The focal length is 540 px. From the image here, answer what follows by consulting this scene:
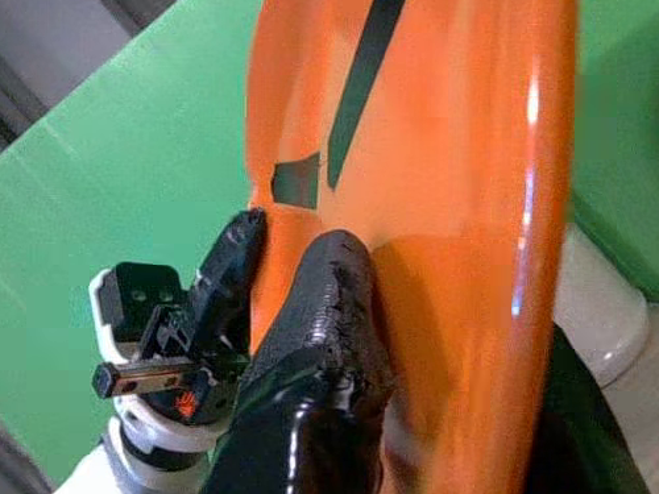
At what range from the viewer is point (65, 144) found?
0.544 metres

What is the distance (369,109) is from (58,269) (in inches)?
20.75

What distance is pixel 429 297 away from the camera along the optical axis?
2.91 inches

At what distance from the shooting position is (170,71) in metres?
0.509

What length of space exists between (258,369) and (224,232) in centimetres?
19.2

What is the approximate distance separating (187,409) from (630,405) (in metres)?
0.272

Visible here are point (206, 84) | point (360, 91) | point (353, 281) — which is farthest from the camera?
point (206, 84)

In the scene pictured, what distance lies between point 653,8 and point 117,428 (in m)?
0.335

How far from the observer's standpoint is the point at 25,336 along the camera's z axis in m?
0.584

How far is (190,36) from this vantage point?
0.502 metres

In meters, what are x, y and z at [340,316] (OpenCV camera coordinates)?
(0.002, 0.009, 0.069)

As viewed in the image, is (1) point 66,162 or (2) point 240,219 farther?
(1) point 66,162

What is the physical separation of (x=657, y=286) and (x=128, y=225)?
1.540 ft

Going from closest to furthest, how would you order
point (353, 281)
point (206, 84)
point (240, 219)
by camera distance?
point (353, 281), point (240, 219), point (206, 84)

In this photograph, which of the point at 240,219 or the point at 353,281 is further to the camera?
the point at 240,219

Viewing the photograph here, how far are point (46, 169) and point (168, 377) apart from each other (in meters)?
0.391

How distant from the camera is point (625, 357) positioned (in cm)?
36.3

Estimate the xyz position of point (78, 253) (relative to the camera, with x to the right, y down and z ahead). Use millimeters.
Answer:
(-252, 6, 555)

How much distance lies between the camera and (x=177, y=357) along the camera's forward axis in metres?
0.266

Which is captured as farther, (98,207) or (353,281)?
(98,207)

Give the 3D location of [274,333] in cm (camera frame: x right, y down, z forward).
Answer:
(-0.7, 1.2, 7.5)

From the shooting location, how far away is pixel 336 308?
0.231 feet

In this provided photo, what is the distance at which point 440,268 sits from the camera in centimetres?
7.1
